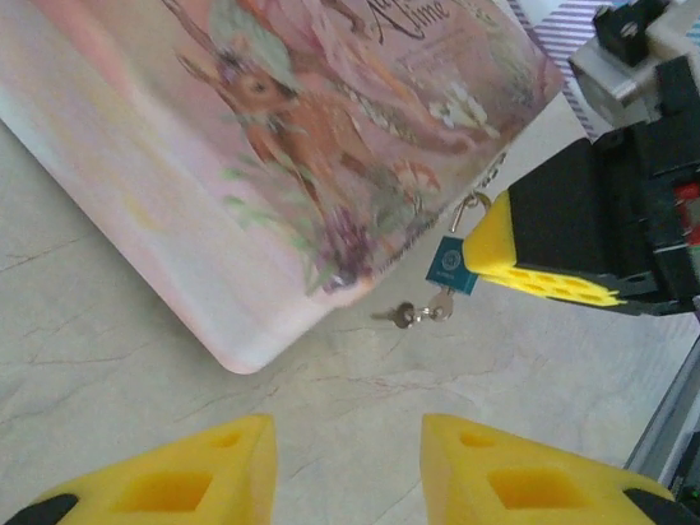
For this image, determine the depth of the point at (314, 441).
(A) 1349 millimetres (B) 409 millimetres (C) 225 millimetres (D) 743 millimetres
(C) 225 millimetres
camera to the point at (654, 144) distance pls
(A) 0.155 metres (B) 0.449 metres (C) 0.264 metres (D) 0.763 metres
(A) 0.155 metres
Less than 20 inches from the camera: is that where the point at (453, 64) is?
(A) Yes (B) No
(A) Yes
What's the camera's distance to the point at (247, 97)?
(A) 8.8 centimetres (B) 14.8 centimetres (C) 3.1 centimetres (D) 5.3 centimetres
(B) 14.8 centimetres
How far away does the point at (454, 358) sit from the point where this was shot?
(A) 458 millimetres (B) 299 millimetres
(B) 299 millimetres
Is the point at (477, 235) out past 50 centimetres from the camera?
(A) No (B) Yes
(A) No
